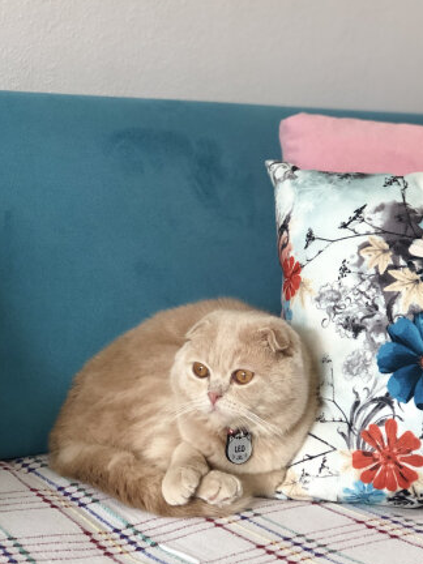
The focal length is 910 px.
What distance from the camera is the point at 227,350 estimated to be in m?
1.23

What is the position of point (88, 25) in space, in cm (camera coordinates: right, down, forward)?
(-23, -49, 172)

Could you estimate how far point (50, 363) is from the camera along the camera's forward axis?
1.46 metres

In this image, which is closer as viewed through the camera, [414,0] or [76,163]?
[76,163]

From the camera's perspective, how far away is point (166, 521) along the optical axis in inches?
47.7

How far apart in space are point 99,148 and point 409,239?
1.79ft

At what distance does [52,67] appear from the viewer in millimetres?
1690

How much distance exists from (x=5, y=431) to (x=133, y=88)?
0.74 m

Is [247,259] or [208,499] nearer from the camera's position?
[208,499]

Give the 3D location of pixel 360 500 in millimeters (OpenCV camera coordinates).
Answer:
(210, 307, 1271)

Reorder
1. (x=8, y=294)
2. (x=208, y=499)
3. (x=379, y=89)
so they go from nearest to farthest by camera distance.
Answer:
(x=208, y=499)
(x=8, y=294)
(x=379, y=89)

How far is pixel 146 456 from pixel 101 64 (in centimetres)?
81

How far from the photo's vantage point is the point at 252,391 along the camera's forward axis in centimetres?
122

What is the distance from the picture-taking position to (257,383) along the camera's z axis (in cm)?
122

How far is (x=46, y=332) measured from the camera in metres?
1.46

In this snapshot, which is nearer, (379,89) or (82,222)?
(82,222)

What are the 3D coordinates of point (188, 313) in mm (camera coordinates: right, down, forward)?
(-37, 51, 1451)

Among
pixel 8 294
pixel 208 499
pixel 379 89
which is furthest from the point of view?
pixel 379 89

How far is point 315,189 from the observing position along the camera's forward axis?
1356 millimetres

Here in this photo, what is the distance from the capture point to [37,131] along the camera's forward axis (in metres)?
1.47

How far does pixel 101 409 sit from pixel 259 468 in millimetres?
260

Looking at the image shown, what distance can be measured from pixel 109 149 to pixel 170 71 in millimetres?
382

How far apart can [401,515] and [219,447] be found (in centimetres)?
27
